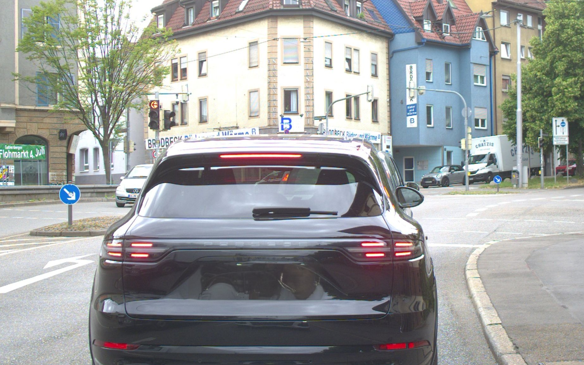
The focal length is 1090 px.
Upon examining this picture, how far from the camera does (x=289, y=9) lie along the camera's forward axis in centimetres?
6846

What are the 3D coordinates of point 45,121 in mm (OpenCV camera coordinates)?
(-12824, -3174, 56367)

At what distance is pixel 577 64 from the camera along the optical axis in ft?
209

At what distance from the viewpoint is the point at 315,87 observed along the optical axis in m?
69.1

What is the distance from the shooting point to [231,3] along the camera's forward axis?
73527mm

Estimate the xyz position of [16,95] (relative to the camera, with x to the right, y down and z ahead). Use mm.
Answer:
(-13894, -4352, 54634)

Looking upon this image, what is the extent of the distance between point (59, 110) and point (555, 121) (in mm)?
29777

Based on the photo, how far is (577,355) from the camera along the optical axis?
7839 mm

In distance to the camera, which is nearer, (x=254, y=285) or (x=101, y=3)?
(x=254, y=285)

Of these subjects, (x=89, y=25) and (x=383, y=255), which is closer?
(x=383, y=255)

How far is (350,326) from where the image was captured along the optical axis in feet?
18.2

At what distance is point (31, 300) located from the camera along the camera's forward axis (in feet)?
37.9

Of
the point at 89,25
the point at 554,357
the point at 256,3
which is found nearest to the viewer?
the point at 554,357

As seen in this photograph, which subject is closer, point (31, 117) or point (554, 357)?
point (554, 357)

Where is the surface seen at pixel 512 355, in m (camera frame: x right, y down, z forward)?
(1.63, 1.27, 8.03)

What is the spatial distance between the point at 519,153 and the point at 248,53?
814 inches

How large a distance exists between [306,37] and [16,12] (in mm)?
20712

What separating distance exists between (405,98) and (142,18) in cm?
3295

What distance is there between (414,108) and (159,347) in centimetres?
7352

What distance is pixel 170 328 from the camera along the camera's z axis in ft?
18.4

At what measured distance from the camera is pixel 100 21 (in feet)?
162

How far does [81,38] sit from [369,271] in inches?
1904

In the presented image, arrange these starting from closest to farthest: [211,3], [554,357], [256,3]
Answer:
[554,357] → [256,3] → [211,3]
